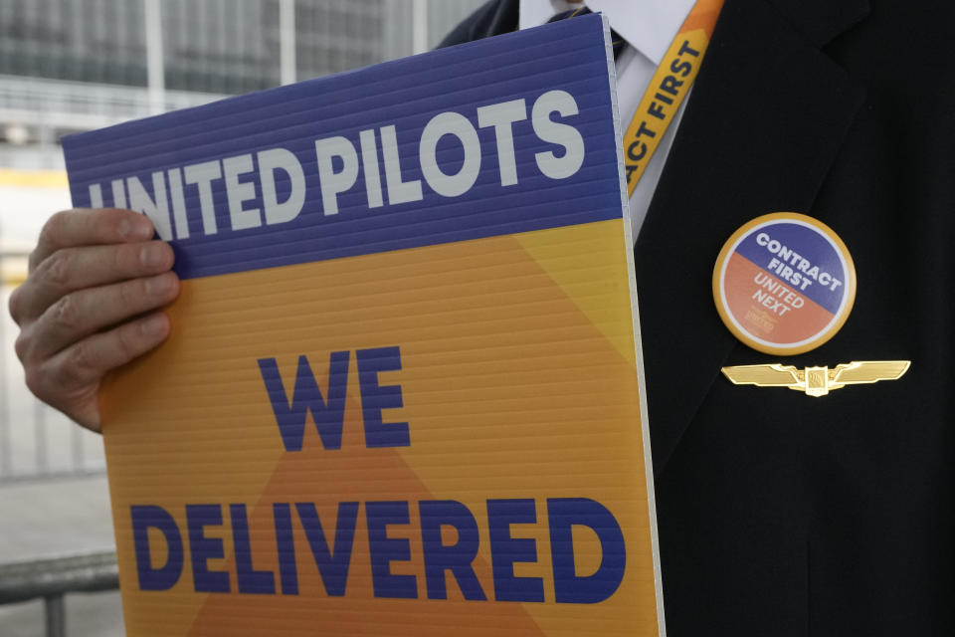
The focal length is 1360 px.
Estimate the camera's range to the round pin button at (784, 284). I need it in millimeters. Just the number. 542
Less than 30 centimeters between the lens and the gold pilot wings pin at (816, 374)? No.
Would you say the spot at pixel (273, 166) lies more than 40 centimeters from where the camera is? Yes.
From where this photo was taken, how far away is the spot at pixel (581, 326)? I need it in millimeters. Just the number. 487
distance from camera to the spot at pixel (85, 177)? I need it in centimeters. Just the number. 58.7
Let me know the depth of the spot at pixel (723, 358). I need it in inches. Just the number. 21.8
